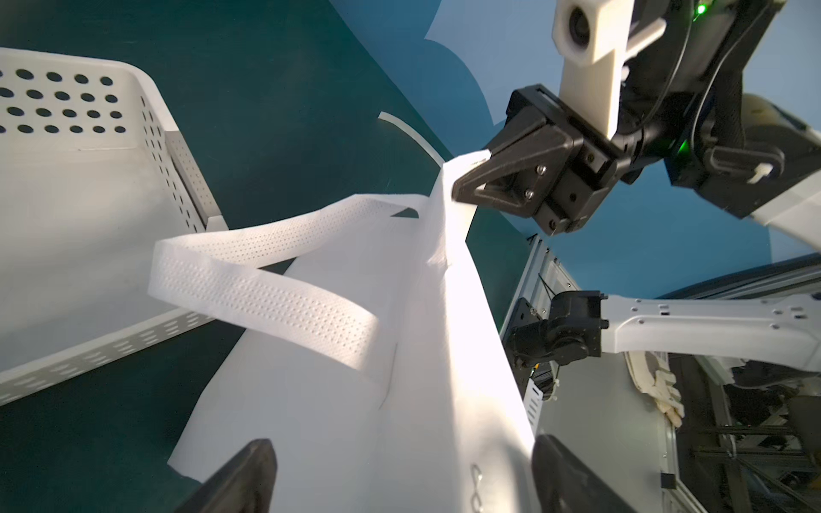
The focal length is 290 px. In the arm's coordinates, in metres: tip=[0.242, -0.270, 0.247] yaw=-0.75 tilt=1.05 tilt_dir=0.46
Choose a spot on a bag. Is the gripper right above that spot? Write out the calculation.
Bag: pixel (363, 372)
Where the gripper would land: (276, 434)
Offset right in the image ~ -0.005 m, after correcting for the viewing angle (in raw pixels, the point is right of the landing spot)
Offset up in the image ~ 0.021 m
Image right, in the arm's axes = (cos(yaw), sin(yaw)) = (cos(-0.75), sin(-0.75)) = (0.732, -0.682)
Image up, in the arm's axes = (-sin(yaw), cos(yaw)) = (0.682, 0.732)
Move = offset right * image right + offset up * image up = -0.005 * (0.732, -0.682) + 0.021 * (0.682, 0.732) = (0.011, 0.019) m
Goal = tip + move = (0.242, -0.270) + (0.011, 0.019) = (0.253, -0.251) m
Length of the move = sqrt(0.011**2 + 0.019**2) = 0.022 m
Lined up (within 0.02 m)? 0.022 >= 0.02, so no
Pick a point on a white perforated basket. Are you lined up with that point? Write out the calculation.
White perforated basket: pixel (104, 187)
Where the gripper would land: (276, 434)
Offset right in the image ~ -0.190 m
Offset up in the image ~ 0.191 m
Image right, in the arm's axes = (cos(yaw), sin(yaw)) = (cos(-0.75), sin(-0.75)) = (0.732, -0.682)
Image up, in the arm's axes = (-sin(yaw), cos(yaw)) = (0.682, 0.732)
Move = offset right * image right + offset up * image up = -0.190 * (0.732, -0.682) + 0.191 * (0.682, 0.732) = (-0.009, 0.269) m
Goal = tip + move = (0.242, -0.270) + (-0.009, 0.269) = (0.233, -0.001) m
Length of the move = sqrt((-0.009)**2 + 0.269**2) = 0.269 m
Lined up (within 0.02 m)? 0.269 >= 0.02, so no
